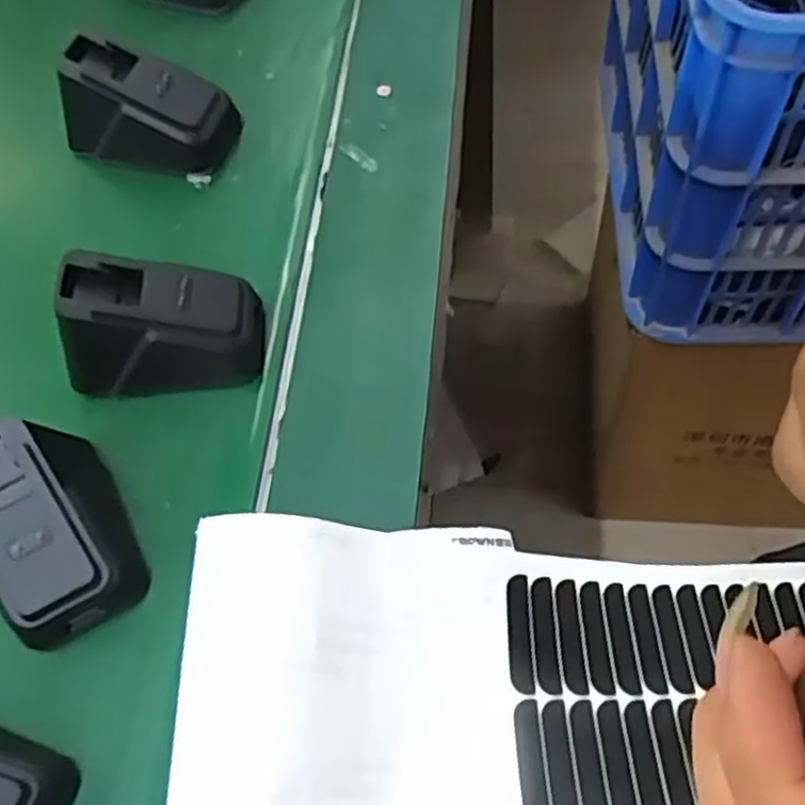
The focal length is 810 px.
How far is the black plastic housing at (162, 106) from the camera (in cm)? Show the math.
Edge pixels: (58, 86), (241, 134)
True size ≈ 8.0 cm
Size in pixels = sqrt((241 - 58)^2 + (134 - 86)^2) = 189 px
Distance = focal length * true size / size in pixels = 810 * 8.0 / 189 = 34.3 cm
